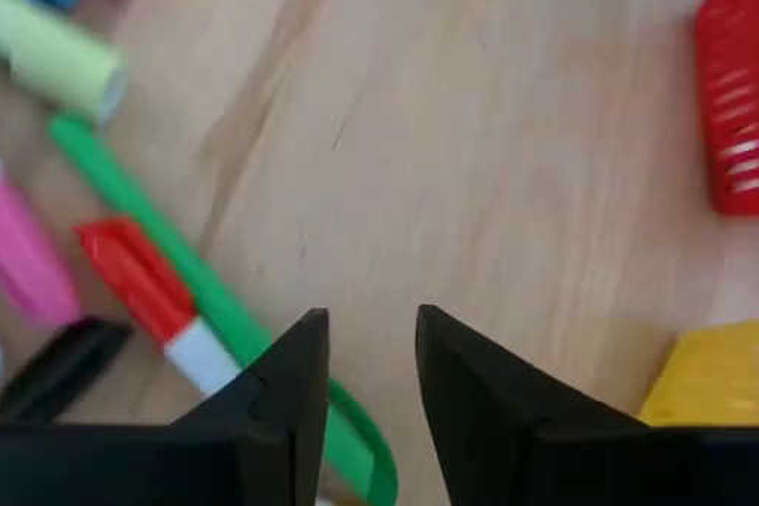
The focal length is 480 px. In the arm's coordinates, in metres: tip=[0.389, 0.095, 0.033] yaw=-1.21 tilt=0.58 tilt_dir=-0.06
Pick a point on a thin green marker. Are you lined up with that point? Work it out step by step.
Thin green marker: at (161, 226)
Going straight down, the gripper lands at: (326, 322)
Error right in the image ~ -0.047 m
Error up in the image ~ 0.024 m
Image right, in the arm's axes = (cos(yaw), sin(yaw)) = (cos(-1.21), sin(-1.21)) = (0.353, -0.936)
Image up, in the arm's axes = (-sin(yaw), cos(yaw)) = (0.936, 0.353)
Move = error right * image right + error up * image up = -0.047 * (0.353, -0.936) + 0.024 * (0.936, 0.353) = (0.006, 0.052) m
New position = tip + move = (0.389, 0.095) + (0.006, 0.052) = (0.395, 0.147) m
Length of the move = sqrt(0.006**2 + 0.052**2) = 0.052 m
Lined up (within 0.02 m)? 0.052 >= 0.02, so no
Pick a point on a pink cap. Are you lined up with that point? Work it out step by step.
Pink cap: at (15, 255)
Going straight down, the gripper lands at: (326, 322)
Error right in the image ~ -0.079 m
Error up in the image ~ 0.015 m
Image right, in the arm's axes = (cos(yaw), sin(yaw)) = (cos(-1.21), sin(-1.21)) = (0.353, -0.936)
Image up, in the arm's axes = (-sin(yaw), cos(yaw)) = (0.936, 0.353)
Move = error right * image right + error up * image up = -0.079 * (0.353, -0.936) + 0.015 * (0.936, 0.353) = (-0.014, 0.079) m
New position = tip + move = (0.389, 0.095) + (-0.014, 0.079) = (0.375, 0.174) m
Length of the move = sqrt((-0.014)**2 + 0.079**2) = 0.080 m
Lined up (within 0.02 m)? 0.080 >= 0.02, so no
